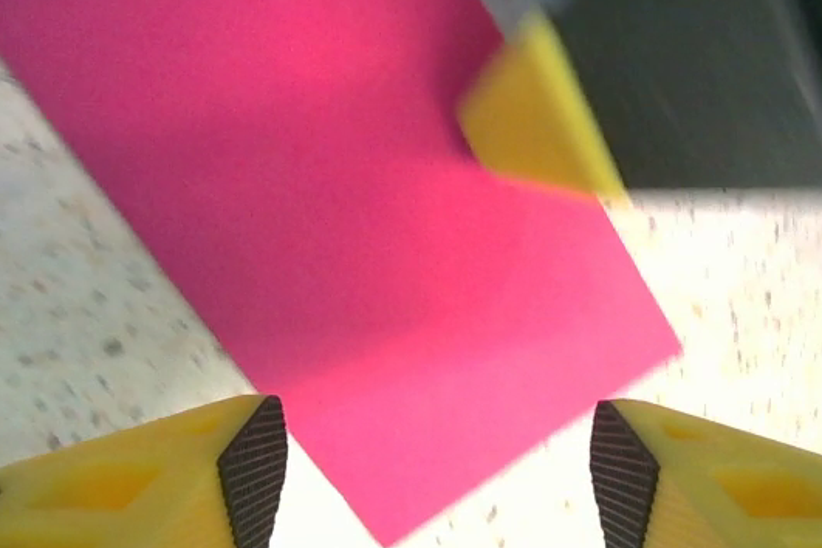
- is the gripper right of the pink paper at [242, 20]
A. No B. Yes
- B
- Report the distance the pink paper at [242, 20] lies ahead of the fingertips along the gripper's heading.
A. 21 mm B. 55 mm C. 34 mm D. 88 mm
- D
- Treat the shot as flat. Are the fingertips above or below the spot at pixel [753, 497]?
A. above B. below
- A
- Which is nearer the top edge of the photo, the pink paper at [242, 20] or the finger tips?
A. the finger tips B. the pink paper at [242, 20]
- B
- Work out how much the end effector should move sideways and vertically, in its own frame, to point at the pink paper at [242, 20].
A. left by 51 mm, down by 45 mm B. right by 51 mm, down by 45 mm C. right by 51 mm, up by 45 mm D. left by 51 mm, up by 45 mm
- D
